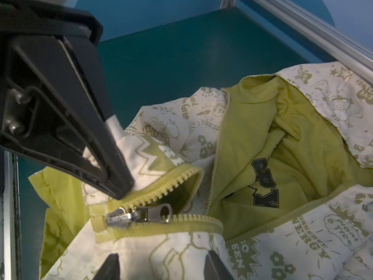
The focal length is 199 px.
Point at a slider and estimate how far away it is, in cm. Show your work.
Pixel: (136, 214)
Edge pixels: (104, 220), (172, 212)
Apparent span = sqrt((172 - 104)^2 + (220 - 212)^2) = 68 px
Actual span: about 3.8 cm
Distance = focal length * actual span / apparent span = 199 * 3.8 / 68 = 11.1 cm
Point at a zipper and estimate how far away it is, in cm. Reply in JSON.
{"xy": [161, 177], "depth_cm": 10.6}
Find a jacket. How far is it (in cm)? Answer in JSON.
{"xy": [302, 262], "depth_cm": 25.0}
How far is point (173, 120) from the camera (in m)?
0.346
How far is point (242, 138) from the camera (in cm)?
33.3
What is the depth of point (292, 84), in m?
0.394
